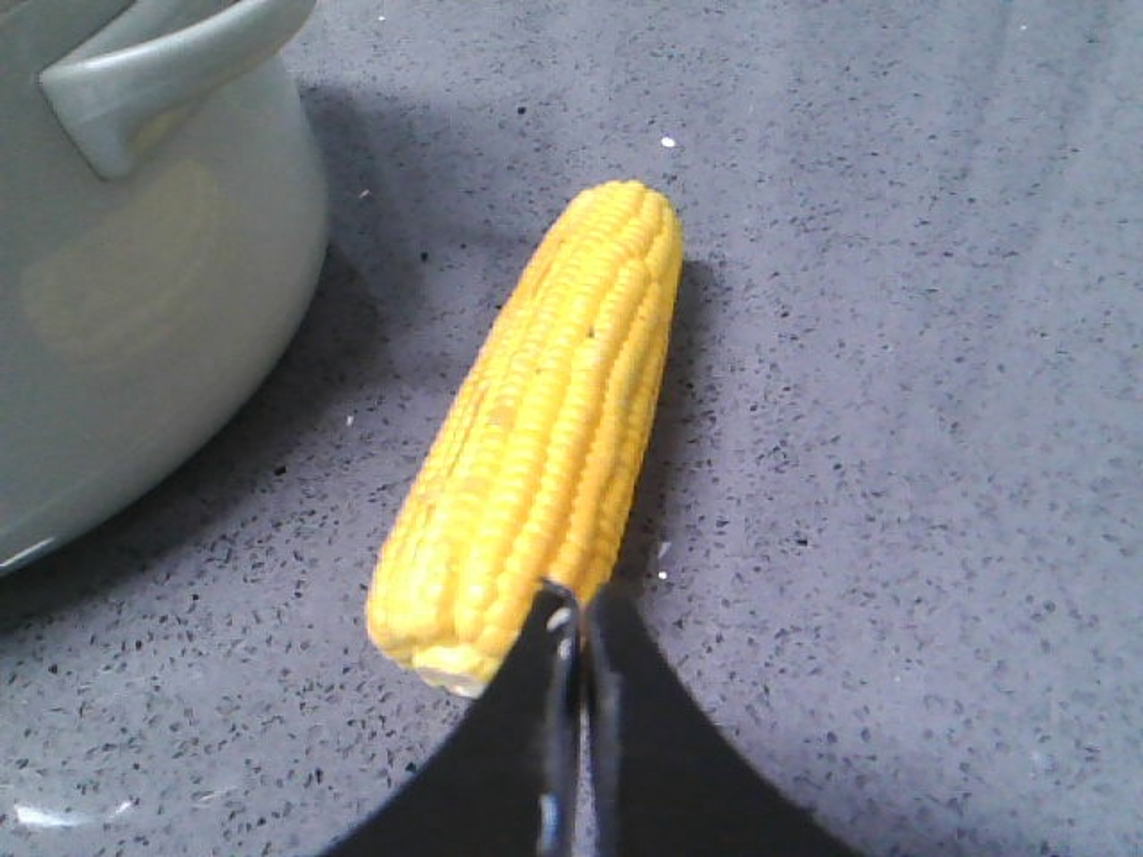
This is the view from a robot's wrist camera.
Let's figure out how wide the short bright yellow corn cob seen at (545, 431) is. About 4.9 centimeters
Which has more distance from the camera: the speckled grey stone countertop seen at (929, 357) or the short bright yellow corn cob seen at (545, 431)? The speckled grey stone countertop
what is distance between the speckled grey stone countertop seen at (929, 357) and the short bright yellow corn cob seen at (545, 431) About 13.1 centimeters
